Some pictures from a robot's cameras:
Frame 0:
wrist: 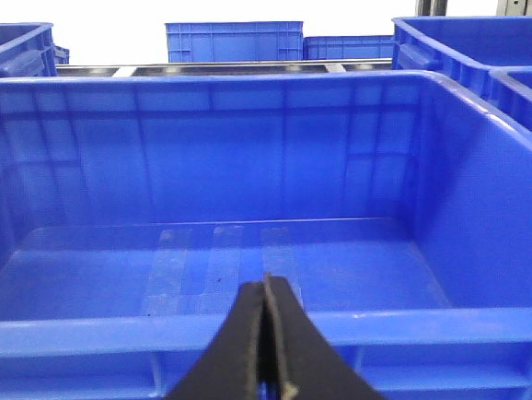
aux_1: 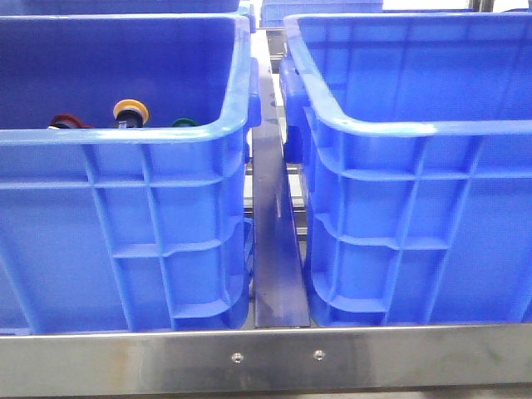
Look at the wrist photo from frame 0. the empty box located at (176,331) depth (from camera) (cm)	14.7
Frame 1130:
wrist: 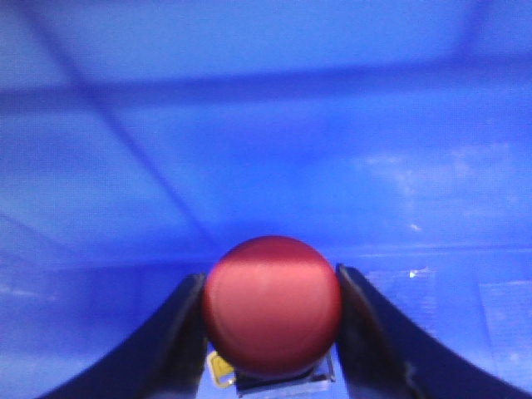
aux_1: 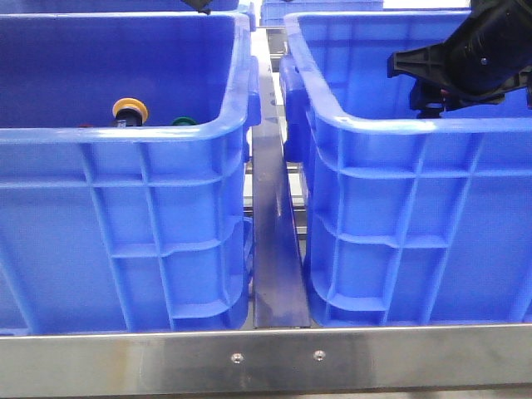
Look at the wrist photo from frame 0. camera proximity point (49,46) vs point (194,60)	point (49,46)
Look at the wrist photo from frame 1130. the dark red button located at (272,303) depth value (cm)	10.5
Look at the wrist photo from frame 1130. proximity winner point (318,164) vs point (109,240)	point (318,164)
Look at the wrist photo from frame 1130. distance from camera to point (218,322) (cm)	10.3
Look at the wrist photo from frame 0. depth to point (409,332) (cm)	15.8
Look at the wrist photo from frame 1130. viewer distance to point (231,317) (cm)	10.4
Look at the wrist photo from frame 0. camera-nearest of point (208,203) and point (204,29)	point (208,203)
